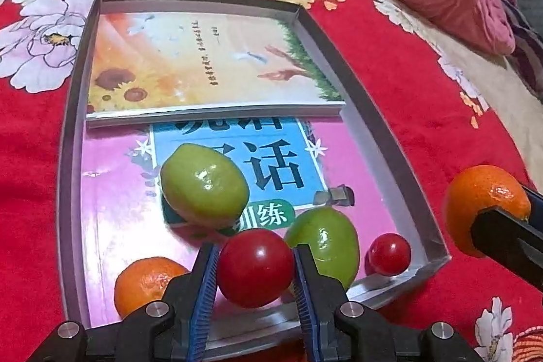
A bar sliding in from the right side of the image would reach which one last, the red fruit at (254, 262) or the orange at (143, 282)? the orange
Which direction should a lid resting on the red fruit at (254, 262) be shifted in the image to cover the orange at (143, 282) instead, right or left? left
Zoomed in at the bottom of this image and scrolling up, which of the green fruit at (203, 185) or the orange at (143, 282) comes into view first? the orange
